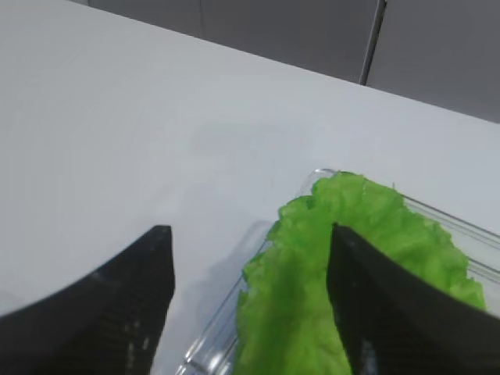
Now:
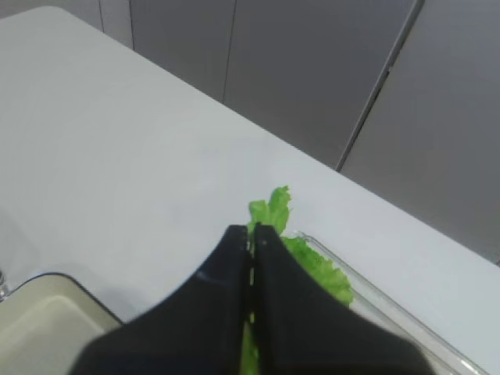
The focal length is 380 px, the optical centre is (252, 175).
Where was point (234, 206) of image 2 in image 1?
[227, 161]
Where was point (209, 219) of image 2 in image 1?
[193, 185]
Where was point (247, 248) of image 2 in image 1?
on the gripper
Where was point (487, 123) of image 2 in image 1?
out of view
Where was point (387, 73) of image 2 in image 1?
out of view
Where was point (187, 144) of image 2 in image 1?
[147, 94]
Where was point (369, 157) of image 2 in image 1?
[392, 82]
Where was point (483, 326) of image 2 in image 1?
out of view
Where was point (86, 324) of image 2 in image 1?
out of view
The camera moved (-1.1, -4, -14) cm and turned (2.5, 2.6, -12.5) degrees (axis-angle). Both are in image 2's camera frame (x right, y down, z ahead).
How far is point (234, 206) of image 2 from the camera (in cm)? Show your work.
Match in image 1: (227, 161)
Lens distortion: small
With the camera's turn undone = (227, 161) rotated by (-2.5, -2.6, 12.5) degrees = (212, 170)
Disparity in y = 170 - 206 = -36 px
Pixels from centre = 170 - 175 = -5 px
Depth = (focal length * move down - pixels from centre * move ahead) / disparity = (380 * (-4) - (-5) * (-14)) / (-36) = (-1520 - 70) / (-36) = -1590 / (-36) = 44.2 cm
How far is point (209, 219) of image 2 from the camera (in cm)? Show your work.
Match in image 1: (193, 185)
Lens distortion: small
With the camera's turn undone = (193, 185) rotated by (-2.5, -2.6, 12.5) degrees = (173, 187)
Disparity in x = 173 - 209 = -36 px
Pixels from centre = 173 - 252 = -79 px
Depth = (focal length * move right - pixels from centre * move ahead) / disparity = (380 * (-1.1) - (-79) * (-14)) / (-36) = (-418 - 1106) / (-36) = -1524 / (-36) = 42.3 cm
